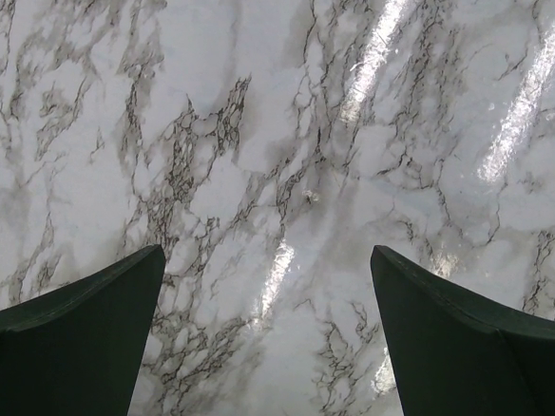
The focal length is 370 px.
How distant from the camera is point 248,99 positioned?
313mm

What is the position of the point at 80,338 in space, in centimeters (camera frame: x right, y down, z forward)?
(-4.7, 3.1, 8.9)

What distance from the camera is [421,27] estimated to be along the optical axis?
0.284 meters

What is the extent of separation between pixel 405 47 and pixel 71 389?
0.985 ft

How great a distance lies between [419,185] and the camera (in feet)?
0.953

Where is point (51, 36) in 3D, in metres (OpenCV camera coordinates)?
(-0.211, -0.160, 0.346)

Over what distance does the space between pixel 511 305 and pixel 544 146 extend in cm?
12.3

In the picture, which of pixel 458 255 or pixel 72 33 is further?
pixel 72 33

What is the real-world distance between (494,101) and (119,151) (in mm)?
315

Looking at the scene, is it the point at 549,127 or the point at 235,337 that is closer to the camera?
the point at 549,127

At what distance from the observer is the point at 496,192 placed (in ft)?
0.918

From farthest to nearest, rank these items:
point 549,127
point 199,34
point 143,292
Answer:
point 199,34 > point 549,127 > point 143,292

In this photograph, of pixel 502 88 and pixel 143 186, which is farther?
pixel 143 186

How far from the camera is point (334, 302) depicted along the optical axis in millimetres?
308

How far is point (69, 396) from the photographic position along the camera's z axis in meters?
0.086

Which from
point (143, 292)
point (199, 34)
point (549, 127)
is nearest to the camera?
point (143, 292)

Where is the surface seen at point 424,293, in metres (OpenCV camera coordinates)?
(0.038, 0.022, 0.095)

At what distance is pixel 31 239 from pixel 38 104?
131mm

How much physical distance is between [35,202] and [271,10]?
0.927ft

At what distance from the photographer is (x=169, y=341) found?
0.339 meters

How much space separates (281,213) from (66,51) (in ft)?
0.822

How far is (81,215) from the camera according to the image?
1.146ft

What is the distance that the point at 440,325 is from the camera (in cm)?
8.6
